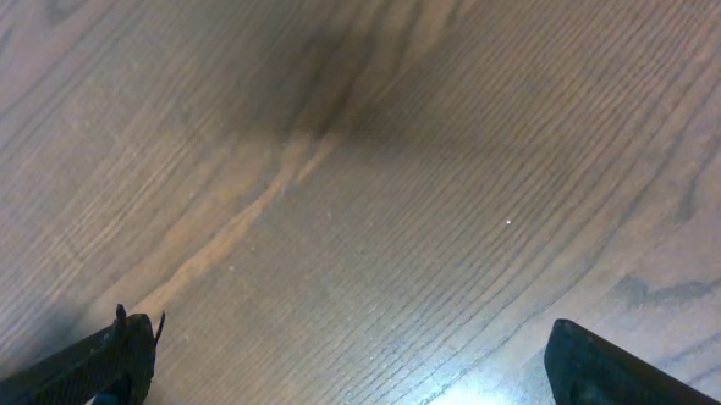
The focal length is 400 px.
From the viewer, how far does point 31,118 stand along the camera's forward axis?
324 mm

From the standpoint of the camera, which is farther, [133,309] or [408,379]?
[133,309]

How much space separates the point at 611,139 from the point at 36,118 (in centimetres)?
43.2

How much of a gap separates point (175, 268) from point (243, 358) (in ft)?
0.27

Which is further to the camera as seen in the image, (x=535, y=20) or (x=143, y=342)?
(x=535, y=20)

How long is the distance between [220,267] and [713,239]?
0.30 meters

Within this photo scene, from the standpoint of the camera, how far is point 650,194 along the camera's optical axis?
0.23 metres

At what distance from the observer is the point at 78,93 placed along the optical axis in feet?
1.04

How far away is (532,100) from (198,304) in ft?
0.87

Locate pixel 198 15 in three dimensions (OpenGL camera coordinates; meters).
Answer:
(-0.124, 0.144, -0.299)

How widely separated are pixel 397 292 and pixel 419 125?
0.11 metres

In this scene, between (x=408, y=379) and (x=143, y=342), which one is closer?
(x=143, y=342)

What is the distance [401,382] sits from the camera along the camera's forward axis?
25.2 cm

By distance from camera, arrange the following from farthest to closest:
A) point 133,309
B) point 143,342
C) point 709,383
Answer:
point 133,309 > point 709,383 > point 143,342

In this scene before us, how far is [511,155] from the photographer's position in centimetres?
24.9

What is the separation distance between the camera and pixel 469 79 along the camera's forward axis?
25.7 centimetres

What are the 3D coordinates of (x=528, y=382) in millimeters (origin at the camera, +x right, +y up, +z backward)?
(100, -108, -238)

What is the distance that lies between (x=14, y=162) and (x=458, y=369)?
0.39 m

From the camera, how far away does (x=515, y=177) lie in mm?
248

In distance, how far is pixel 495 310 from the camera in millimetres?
244

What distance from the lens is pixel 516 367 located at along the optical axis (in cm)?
24.0

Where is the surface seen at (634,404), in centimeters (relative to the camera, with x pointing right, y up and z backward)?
(4.7, -3.5, -6.8)

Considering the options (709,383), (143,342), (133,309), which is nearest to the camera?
(143,342)
